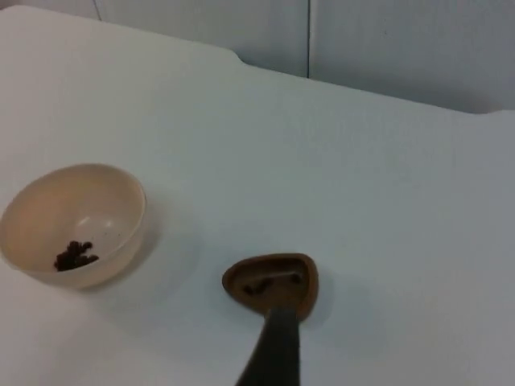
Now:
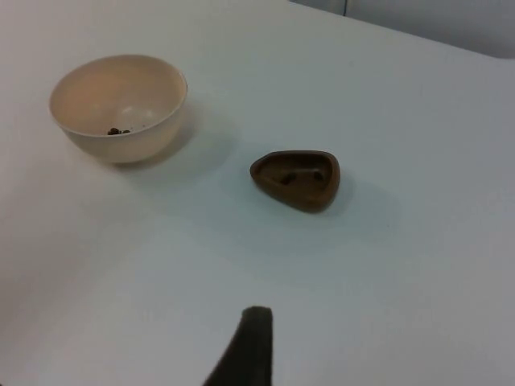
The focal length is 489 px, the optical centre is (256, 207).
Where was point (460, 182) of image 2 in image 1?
[445, 267]
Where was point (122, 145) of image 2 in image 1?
[79, 279]
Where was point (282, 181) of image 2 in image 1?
[257, 289]
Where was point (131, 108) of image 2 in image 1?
[89, 218]
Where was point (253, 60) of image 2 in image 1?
[214, 140]
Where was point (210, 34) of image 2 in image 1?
[166, 113]
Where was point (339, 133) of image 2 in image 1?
[312, 220]
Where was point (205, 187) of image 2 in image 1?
[176, 305]
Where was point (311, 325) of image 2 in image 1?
out of view
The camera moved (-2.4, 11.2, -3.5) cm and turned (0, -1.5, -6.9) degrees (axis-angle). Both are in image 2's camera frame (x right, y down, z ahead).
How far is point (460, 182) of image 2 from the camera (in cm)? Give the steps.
In image 1: (445, 267)
Lens distortion: small
With the camera's turn undone = (445, 267) rotated by (0, 1.5, 6.9) degrees = (451, 291)
Parallax in y = 291 − 182 = 109 px
Pixels from centre = 291 − 207 = 84 px
Depth = (focal length × move down − pixels from centre × move ahead) ÷ parallax = (489 × 11.2 − 84 × (-3.5)) ÷ 109 = (5476.8 − (-294)) ÷ 109 = 5770.8 ÷ 109 = 52.9 cm
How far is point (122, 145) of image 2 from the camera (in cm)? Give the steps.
In image 1: (79, 279)
Lens distortion: small
With the camera's turn undone = (79, 279) rotated by (0, 1.5, 6.9) degrees = (86, 258)
Parallax in y = 258 − 145 = 113 px
Pixels from centre = 258 − 207 = 51 px
Depth = (focal length × move down − pixels from centre × move ahead) ÷ parallax = (489 × 11.2 − 51 × (-3.5)) ÷ 113 = (5476.8 − (-178.5)) ÷ 113 = 5655.3 ÷ 113 = 50.0 cm
